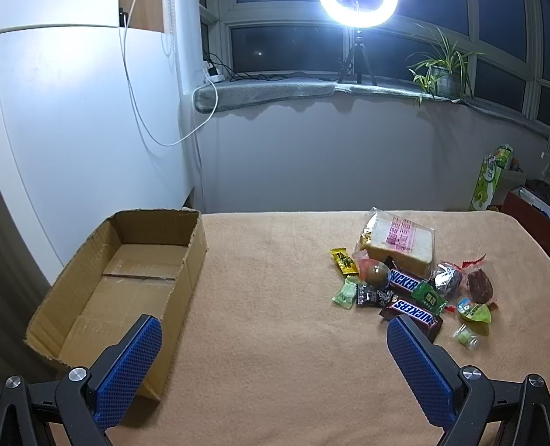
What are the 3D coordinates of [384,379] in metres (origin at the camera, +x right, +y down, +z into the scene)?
(0.109, 0.153, 0.217)

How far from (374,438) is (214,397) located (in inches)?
6.07

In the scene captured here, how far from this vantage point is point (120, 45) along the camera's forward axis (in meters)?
0.38

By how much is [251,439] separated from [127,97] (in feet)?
1.91

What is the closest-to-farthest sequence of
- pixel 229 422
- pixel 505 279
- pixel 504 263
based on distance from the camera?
pixel 229 422, pixel 505 279, pixel 504 263

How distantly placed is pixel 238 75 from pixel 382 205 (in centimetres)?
106.8

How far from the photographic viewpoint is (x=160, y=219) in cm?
38.4

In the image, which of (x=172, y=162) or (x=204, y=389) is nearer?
(x=204, y=389)

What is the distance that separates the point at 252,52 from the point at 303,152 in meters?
0.91

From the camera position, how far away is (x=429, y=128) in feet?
2.55

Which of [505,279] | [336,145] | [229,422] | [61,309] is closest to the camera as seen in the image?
[229,422]

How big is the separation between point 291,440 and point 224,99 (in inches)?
32.01

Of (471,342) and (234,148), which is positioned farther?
(234,148)

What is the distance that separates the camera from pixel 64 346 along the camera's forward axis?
0.23m

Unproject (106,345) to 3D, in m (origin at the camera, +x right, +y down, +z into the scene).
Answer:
(-0.197, 0.140, 0.246)

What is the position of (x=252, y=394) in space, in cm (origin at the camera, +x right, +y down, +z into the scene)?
(-2.1, 15.9, 21.4)

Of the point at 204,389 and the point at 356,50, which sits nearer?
the point at 204,389

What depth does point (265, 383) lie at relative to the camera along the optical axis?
0.22m

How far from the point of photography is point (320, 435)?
17.7cm

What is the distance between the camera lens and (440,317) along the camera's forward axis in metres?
0.26

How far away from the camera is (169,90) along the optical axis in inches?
25.53

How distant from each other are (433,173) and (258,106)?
668mm

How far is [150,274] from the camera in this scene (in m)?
0.35
